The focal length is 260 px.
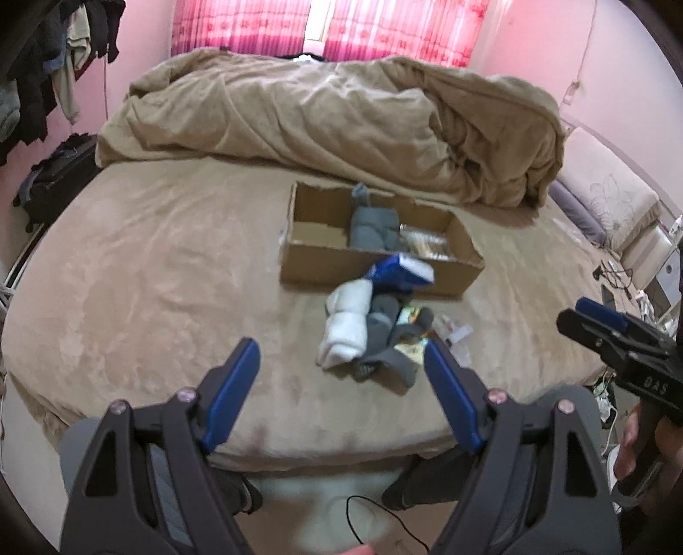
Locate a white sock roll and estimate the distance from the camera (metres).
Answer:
[345, 328], 0.243 metres

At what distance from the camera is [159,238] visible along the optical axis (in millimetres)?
309

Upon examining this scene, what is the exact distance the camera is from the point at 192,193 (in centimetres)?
39.3

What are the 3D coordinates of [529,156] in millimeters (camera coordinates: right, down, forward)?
(428, -270, 429)

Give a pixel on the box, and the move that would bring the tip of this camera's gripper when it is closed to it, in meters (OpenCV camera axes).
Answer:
[379,266], offset (0.043, -0.045, 0.145)

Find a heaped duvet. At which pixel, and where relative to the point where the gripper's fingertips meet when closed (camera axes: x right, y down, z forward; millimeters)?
(333, 124), offset (-11, -327, 317)

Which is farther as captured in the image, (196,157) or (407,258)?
(196,157)

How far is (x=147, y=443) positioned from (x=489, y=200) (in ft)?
2.581

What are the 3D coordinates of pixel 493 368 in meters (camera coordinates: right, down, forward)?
(0.210, 0.126, 0.297)

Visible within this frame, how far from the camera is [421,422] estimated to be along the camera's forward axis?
246 mm

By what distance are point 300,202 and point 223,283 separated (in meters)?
0.153

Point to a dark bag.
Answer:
(56, 179)

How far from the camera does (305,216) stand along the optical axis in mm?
371

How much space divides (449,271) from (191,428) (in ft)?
1.017

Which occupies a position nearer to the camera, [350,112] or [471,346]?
[471,346]

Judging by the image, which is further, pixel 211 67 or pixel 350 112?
pixel 211 67

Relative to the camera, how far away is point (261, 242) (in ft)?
1.138

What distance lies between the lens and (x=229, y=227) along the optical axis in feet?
1.160

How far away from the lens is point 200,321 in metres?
0.252

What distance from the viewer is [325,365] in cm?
25.1

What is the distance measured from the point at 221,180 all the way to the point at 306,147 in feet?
0.574

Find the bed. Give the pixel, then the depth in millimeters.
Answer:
(149, 265), 276 millimeters

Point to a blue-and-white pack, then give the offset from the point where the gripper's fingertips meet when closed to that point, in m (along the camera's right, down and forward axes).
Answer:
[401, 271], offset (0.062, -0.039, 0.126)
